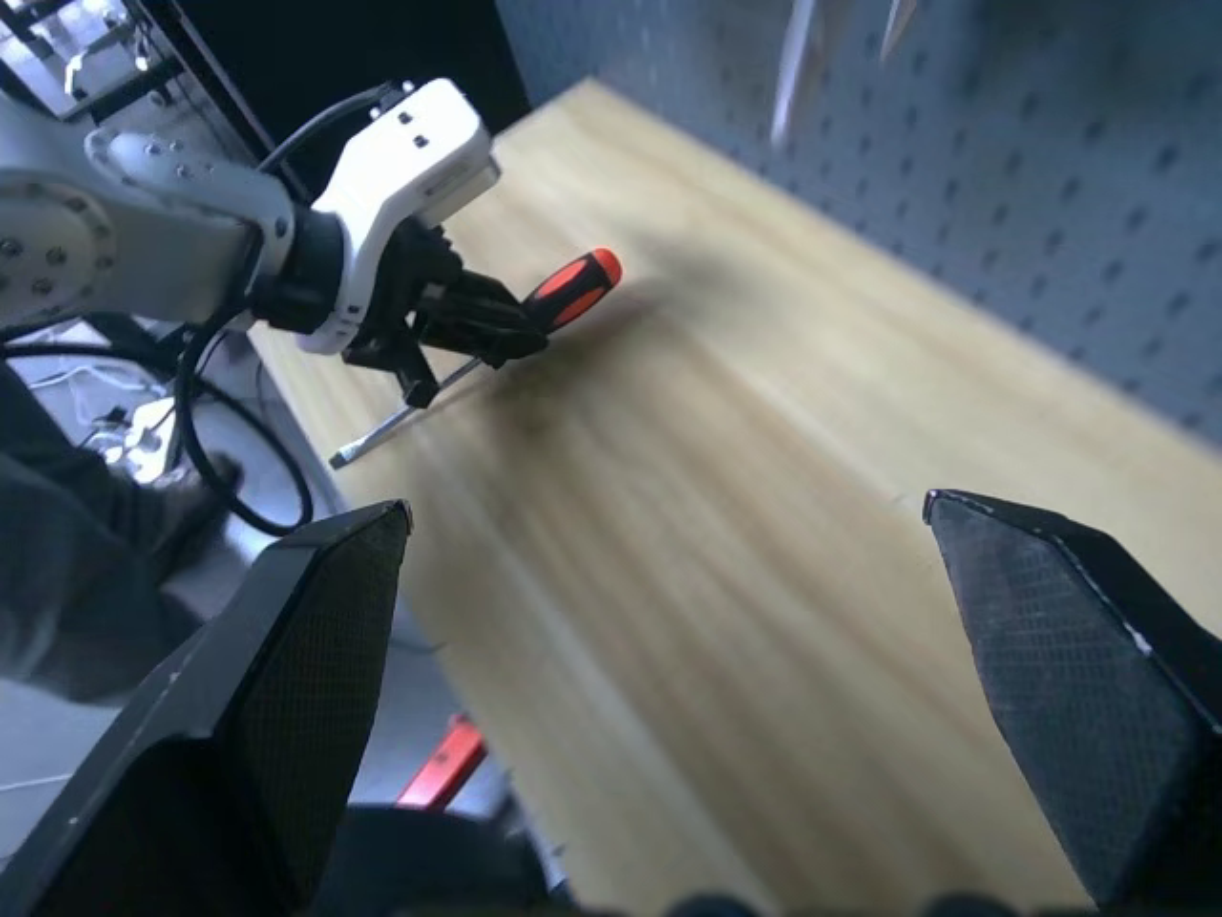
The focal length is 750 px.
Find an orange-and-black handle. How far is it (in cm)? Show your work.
Pixel: (587, 277)
Opposite edges: (532, 320), (616, 257)
Size in pixels = √((616 − 532)² + (320 − 257)²) = 105 px
True size ≈ 5.4 cm
Depth = focal length × true size ÷ size in pixels = 750 × 5.4 ÷ 105 = 38.6 cm
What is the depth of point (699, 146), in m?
0.477
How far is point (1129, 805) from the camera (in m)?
0.065
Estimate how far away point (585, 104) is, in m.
0.539
